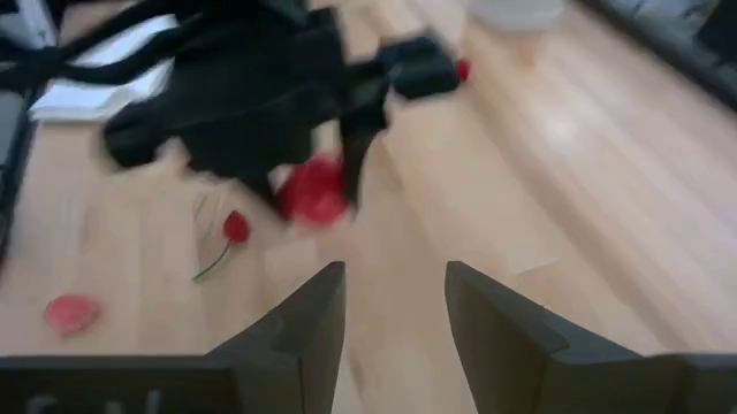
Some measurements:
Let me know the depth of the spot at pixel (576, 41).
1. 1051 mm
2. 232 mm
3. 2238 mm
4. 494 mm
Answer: 4
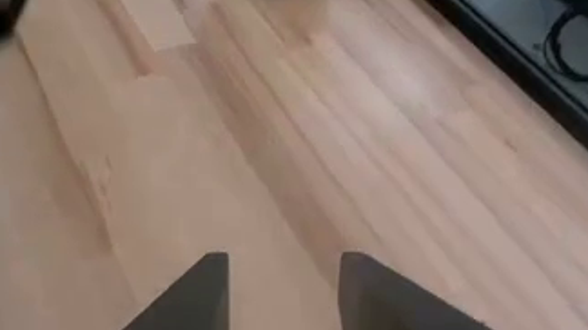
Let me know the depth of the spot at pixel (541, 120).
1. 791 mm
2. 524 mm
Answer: 2
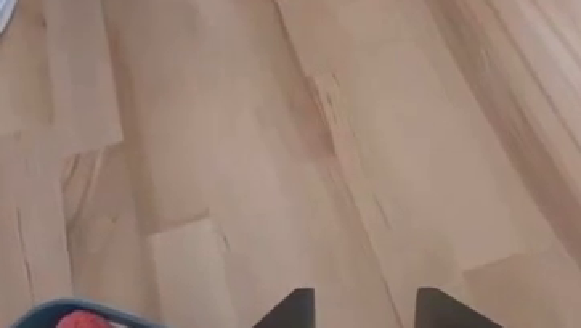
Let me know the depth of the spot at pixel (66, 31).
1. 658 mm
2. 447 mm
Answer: 2
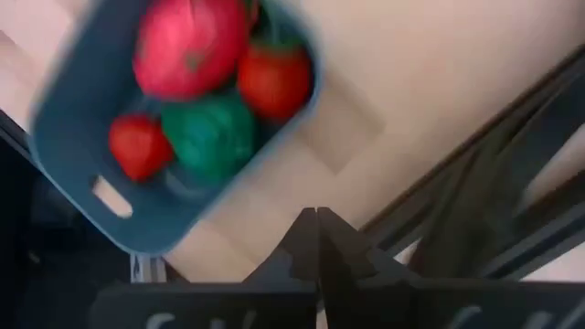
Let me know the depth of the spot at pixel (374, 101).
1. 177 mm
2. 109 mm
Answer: 1
